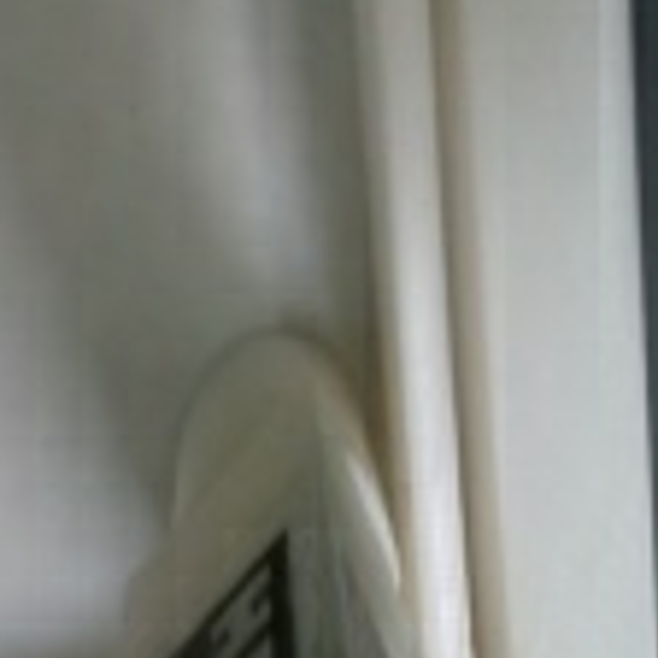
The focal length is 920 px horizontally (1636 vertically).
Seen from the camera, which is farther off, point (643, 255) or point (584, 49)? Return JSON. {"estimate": "point (643, 255)"}
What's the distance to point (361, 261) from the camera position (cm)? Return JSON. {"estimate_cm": 14.8}
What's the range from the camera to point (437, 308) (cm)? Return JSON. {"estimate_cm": 12.4}
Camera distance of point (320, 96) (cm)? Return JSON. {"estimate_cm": 14.3}
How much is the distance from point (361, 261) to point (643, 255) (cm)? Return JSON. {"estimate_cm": 4.6}
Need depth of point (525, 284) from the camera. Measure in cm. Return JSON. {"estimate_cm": 12.5}
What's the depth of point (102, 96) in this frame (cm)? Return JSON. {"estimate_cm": 13.9}
